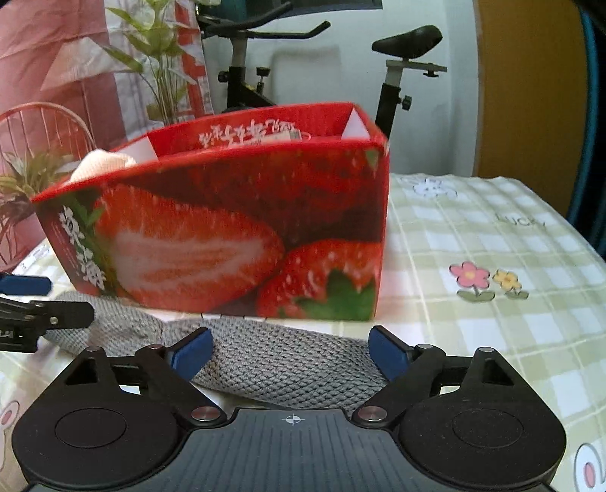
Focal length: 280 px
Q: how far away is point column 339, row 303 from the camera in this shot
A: Close to 19.2 cm.
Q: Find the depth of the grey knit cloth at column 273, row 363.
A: 13.1 cm.
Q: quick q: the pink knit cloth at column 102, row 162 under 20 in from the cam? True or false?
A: True.
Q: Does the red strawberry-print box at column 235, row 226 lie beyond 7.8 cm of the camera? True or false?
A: True.
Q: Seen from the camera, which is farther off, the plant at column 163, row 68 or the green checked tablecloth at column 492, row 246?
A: Probably the plant.
